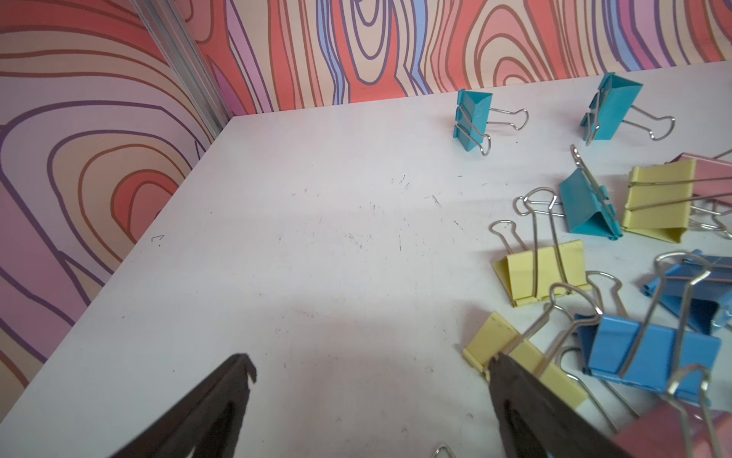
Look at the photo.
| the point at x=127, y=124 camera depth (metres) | 0.308 |
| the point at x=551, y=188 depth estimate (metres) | 0.231 |
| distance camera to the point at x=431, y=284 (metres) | 0.190 |
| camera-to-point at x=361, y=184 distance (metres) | 0.273 |
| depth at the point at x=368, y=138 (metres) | 0.325 |
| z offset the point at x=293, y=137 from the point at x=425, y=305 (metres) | 0.171 |
